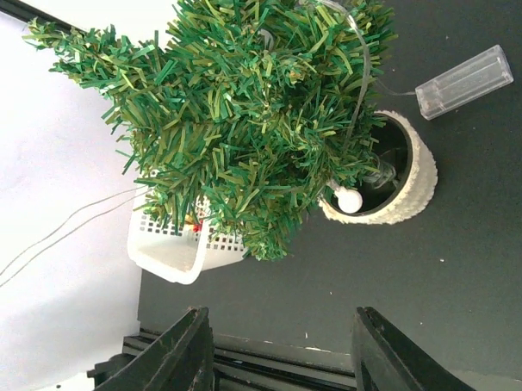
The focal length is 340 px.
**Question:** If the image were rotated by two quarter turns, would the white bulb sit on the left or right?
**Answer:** Left.

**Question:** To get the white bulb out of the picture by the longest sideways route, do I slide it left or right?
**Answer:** Left.

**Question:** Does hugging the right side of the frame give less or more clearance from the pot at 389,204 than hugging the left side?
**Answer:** Less.

